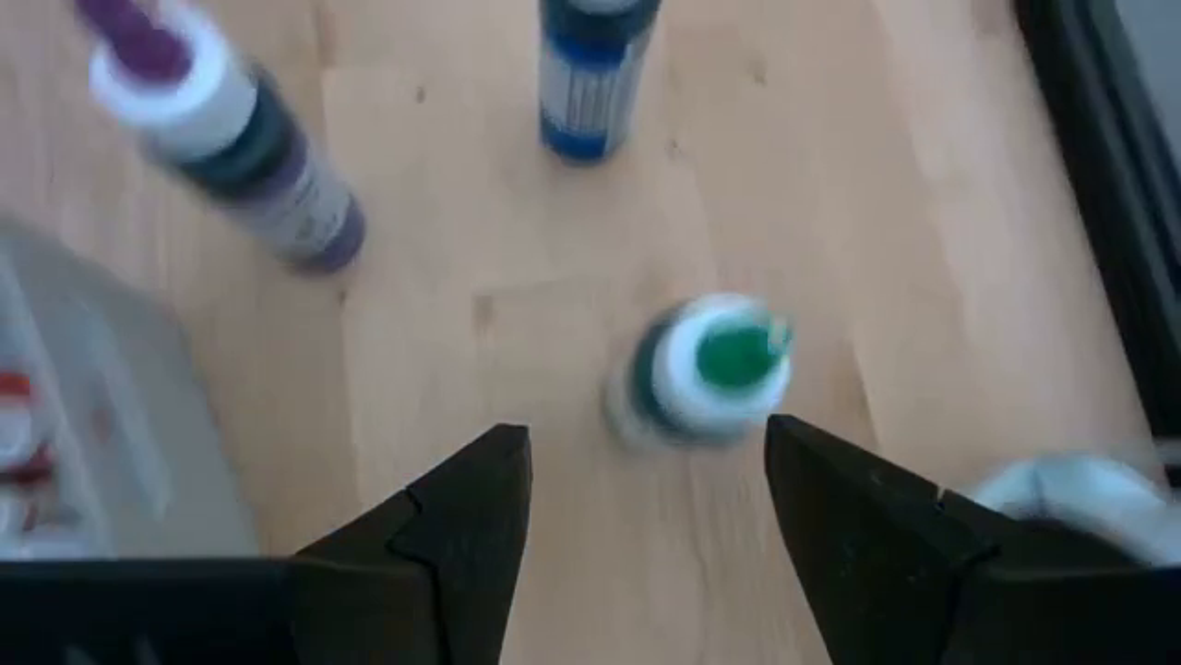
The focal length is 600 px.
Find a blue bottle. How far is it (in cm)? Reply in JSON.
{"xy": [596, 30], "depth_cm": 15.7}
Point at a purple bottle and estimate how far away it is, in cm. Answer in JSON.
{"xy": [198, 102], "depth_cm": 12.6}
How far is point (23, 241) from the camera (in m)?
0.149
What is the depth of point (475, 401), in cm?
20.7
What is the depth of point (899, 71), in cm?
24.6
